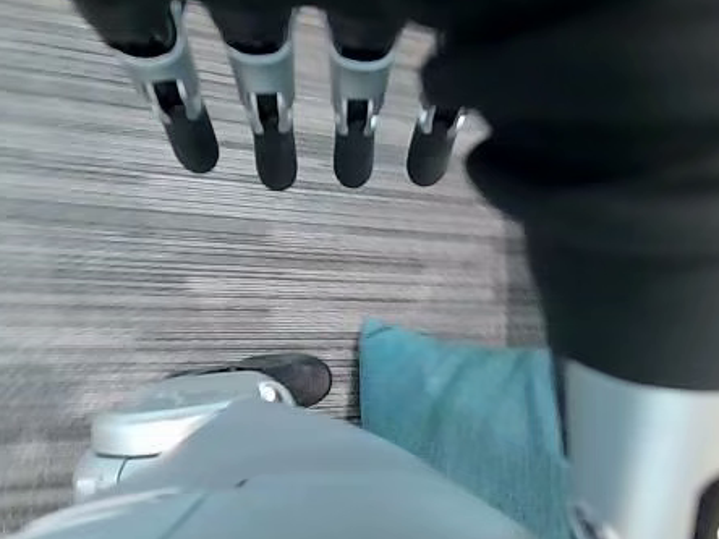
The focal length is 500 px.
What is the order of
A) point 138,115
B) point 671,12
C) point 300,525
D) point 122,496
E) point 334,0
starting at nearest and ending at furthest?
point 671,12
point 334,0
point 300,525
point 122,496
point 138,115

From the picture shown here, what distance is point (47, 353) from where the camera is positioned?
1.687ft

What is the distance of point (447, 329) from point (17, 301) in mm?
521

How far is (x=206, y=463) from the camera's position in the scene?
6.01 inches

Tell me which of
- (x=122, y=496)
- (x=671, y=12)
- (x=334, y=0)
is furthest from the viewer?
(x=122, y=496)

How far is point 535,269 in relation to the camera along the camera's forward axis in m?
0.070

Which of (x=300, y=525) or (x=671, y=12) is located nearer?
(x=671, y=12)

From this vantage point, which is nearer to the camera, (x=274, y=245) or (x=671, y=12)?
(x=671, y=12)

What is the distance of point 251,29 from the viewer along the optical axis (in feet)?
0.458

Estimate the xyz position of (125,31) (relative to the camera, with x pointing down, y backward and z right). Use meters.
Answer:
(-0.047, -0.106, -0.047)

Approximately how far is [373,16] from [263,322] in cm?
55.4

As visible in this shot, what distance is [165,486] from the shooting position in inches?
5.19

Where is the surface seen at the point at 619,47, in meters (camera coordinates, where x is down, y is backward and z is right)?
(-0.019, -0.050, 0.023)

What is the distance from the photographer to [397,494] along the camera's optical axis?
114mm

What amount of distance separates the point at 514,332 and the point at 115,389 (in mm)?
540

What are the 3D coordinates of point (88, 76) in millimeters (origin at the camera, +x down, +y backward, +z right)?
(-219, -605, -313)

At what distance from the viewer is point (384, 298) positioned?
68.0 cm

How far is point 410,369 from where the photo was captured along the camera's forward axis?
1.935 feet

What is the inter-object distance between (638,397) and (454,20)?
49mm

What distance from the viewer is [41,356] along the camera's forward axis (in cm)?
51.1

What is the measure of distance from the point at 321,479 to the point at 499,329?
65.4 cm

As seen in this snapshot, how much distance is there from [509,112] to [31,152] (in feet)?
2.085

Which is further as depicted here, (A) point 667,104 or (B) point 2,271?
(B) point 2,271
